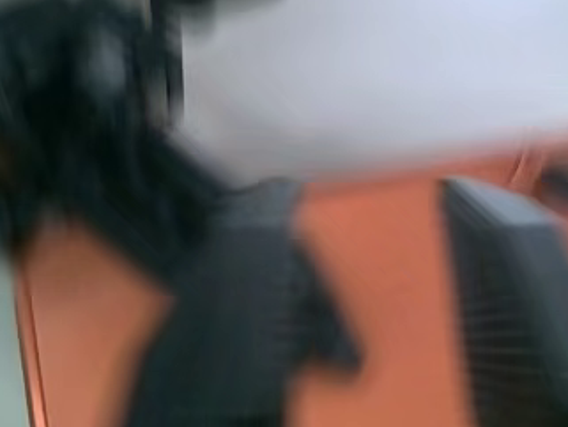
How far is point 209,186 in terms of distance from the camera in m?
0.173

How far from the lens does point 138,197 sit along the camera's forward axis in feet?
0.548

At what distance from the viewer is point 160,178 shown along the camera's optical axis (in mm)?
169

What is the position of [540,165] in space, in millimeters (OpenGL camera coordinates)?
(79, 15, -213)

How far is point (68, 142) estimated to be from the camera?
0.162 meters

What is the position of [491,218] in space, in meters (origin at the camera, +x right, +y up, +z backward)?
(0.024, -0.001, -0.080)

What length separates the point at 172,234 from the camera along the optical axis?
0.550 feet

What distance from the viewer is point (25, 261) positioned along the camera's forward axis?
174 millimetres

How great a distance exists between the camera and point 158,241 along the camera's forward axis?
0.167 metres

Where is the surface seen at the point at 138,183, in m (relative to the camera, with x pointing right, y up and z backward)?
(-0.034, 0.007, -0.167)

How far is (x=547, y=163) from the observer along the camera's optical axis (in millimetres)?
214

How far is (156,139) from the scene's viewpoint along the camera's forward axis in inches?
6.74
